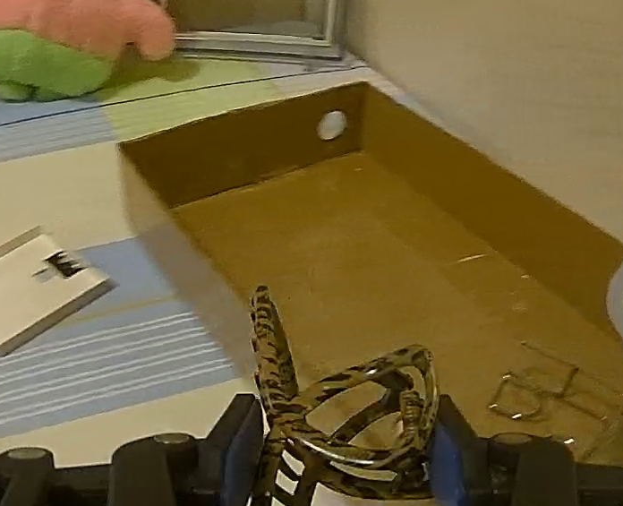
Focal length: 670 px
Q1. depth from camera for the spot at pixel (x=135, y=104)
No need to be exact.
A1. ~0.61 m

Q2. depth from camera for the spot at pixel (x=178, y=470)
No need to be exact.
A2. ~0.10 m

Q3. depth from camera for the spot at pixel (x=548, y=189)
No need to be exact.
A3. ~0.52 m

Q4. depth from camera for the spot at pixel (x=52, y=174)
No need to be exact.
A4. ~0.51 m

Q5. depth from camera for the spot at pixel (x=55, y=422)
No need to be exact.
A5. ~0.33 m

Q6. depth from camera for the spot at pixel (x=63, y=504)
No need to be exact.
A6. ~0.09 m

